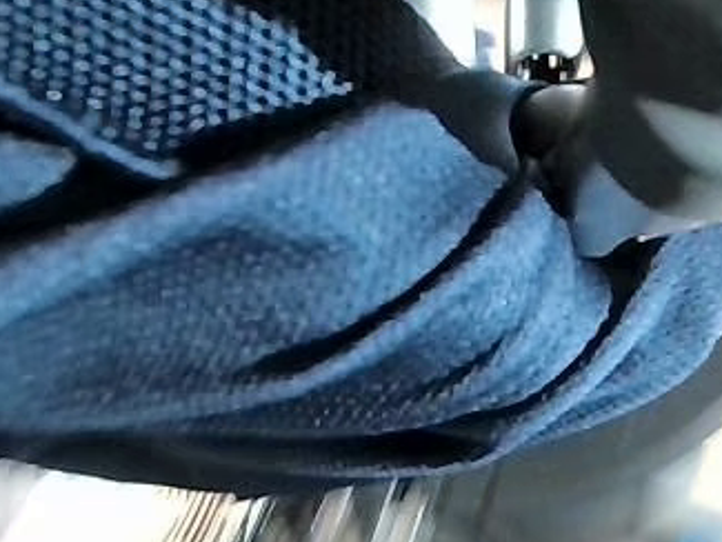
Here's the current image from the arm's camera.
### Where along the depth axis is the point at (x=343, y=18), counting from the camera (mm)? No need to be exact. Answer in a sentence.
Judging by eye, the point at (x=343, y=18) is 75 mm from the camera.

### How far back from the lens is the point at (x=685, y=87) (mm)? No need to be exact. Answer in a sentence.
The distance from the camera to the point at (x=685, y=87) is 60 mm.

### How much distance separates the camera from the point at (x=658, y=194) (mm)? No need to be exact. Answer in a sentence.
In camera coordinates, the point at (x=658, y=194) has a depth of 71 mm.

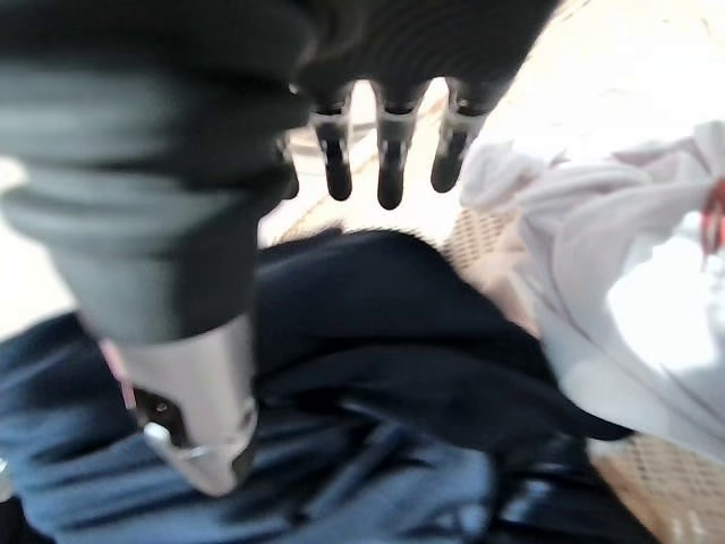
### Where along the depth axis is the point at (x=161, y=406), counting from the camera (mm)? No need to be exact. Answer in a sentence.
Judging by eye, the point at (x=161, y=406) is 89 mm from the camera.

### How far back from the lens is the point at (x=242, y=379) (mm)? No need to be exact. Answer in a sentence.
The distance from the camera to the point at (x=242, y=379) is 95 mm.

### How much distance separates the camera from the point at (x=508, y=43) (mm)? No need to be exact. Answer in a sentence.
In camera coordinates, the point at (x=508, y=43) has a depth of 68 mm.

